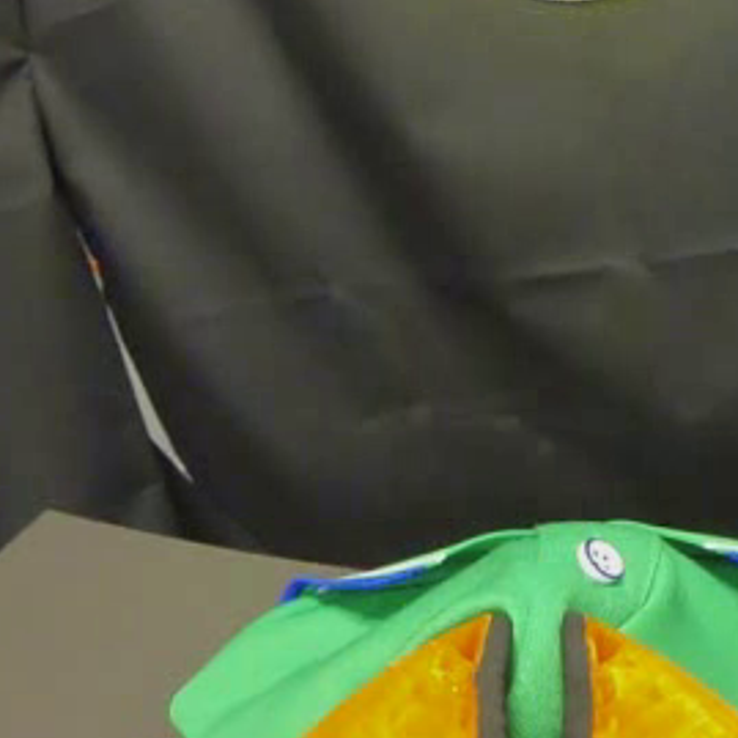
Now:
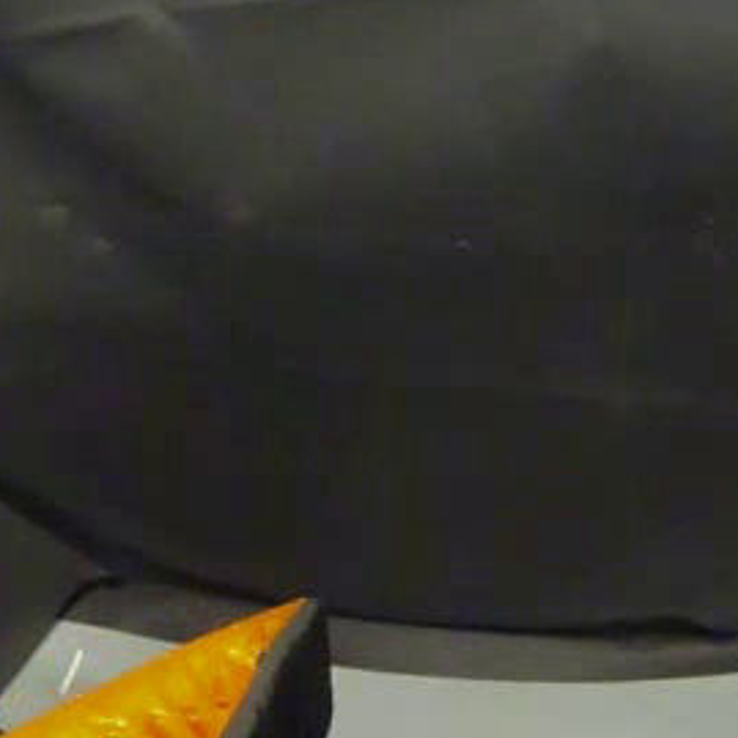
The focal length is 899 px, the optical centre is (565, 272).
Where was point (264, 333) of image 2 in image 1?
[701, 509]
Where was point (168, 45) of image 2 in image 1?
[639, 284]
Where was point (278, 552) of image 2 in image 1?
hidden
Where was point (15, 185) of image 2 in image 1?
[486, 395]
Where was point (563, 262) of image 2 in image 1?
out of view
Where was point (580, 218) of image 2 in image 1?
out of view
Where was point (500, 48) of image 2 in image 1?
out of view
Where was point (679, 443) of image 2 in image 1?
out of view
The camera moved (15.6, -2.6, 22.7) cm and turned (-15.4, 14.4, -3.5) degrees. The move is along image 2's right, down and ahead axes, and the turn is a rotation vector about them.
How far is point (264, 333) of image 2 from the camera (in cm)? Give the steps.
Match in image 1: (701, 509)
Lens distortion: too large to triangulate
Estimated depth ≈ 75.2 cm
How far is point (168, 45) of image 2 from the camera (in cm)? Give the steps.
Match in image 1: (639, 284)
Lens distortion: too large to triangulate
Estimated depth ≈ 60.0 cm
